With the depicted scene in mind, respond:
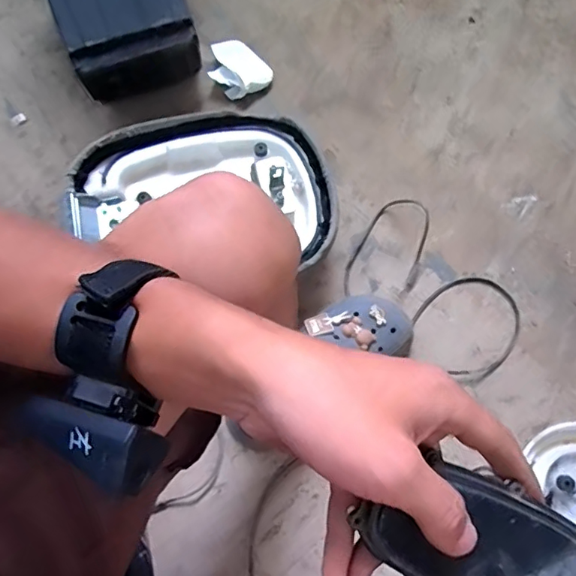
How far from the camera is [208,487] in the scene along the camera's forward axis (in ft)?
2.193

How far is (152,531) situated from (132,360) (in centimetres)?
51.0

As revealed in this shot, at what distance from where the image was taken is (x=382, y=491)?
0.194 m

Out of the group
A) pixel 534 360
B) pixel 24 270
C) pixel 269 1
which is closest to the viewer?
pixel 24 270

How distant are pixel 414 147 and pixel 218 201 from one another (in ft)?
2.005

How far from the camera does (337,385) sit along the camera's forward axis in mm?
205

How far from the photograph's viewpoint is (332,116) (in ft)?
2.795

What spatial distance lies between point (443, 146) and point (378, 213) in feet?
0.526

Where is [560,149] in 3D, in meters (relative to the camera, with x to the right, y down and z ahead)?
(0.435, -0.221, 0.825)

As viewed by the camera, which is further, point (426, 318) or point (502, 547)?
point (426, 318)

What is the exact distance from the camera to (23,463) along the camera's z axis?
0.297 metres

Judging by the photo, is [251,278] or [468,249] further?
[468,249]

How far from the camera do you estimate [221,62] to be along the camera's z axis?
86.7cm

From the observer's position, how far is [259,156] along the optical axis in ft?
2.423

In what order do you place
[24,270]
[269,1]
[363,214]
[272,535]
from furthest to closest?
[269,1]
[363,214]
[272,535]
[24,270]

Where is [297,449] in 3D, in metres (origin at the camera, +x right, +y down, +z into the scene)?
(0.004, 0.063, 0.201)

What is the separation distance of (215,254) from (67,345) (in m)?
0.093

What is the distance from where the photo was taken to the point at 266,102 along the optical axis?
84.4 cm

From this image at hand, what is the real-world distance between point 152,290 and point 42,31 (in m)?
0.820

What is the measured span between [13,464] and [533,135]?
0.840 meters

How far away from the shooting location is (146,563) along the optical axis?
0.608m

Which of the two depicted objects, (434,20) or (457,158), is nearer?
(457,158)

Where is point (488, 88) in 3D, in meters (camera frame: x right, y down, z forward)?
(0.334, -0.331, 0.860)
